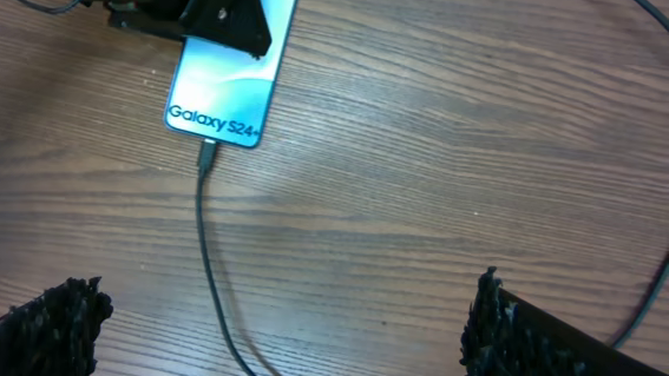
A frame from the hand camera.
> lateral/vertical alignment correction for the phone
Left by 2.0 inches, up by 0.1 inches.
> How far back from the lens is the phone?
12.0 inches.
